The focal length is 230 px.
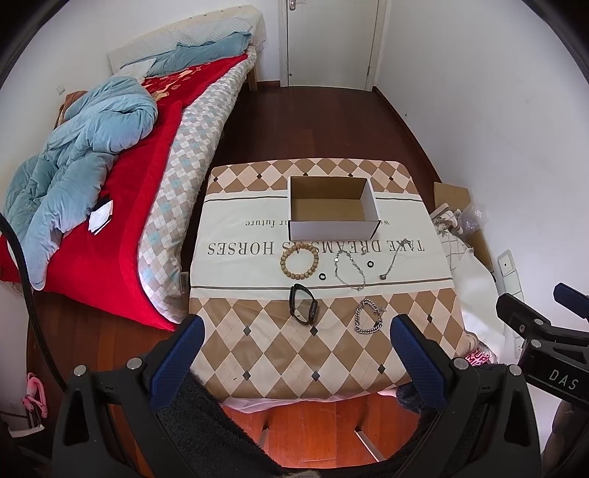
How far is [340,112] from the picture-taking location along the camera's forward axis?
62.16 inches

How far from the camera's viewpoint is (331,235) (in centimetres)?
46.0

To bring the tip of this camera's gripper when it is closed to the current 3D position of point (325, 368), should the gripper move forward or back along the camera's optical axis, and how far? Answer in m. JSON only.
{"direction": "forward", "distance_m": 0.224}

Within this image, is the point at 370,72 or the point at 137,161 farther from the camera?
the point at 370,72

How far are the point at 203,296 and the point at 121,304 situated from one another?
0.31m

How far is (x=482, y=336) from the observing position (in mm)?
564

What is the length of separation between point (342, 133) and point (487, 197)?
1050 mm

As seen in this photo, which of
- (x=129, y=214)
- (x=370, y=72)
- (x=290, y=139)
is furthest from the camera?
(x=370, y=72)

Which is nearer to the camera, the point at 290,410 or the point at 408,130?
the point at 290,410

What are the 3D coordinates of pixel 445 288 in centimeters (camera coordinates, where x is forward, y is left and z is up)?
(42.3, -33.4, -8.7)

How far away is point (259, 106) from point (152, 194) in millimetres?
1543

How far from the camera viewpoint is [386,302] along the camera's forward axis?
412mm

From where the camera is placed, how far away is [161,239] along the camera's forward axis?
18.42 inches

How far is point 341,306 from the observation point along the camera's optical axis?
1.344ft

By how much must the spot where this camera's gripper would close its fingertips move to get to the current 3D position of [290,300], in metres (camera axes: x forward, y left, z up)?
(0.277, 0.010, -0.059)

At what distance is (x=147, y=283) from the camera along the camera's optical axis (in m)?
0.43

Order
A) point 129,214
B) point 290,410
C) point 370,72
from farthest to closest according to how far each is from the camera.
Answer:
1. point 370,72
2. point 290,410
3. point 129,214

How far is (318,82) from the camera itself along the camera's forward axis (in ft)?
5.93

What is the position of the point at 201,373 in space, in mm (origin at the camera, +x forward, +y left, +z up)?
(342, 173, -226)

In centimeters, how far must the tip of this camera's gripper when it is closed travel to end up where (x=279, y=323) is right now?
28.3

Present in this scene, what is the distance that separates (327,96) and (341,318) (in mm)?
2054

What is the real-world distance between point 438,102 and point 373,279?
4.256ft

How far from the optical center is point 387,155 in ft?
4.33

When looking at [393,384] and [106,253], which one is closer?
[393,384]

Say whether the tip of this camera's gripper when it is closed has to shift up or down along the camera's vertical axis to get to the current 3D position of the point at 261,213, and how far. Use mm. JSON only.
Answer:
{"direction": "up", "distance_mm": 118}

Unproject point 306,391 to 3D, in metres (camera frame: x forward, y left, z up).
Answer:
(0.334, -0.017, -0.246)

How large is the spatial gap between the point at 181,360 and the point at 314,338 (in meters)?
0.33
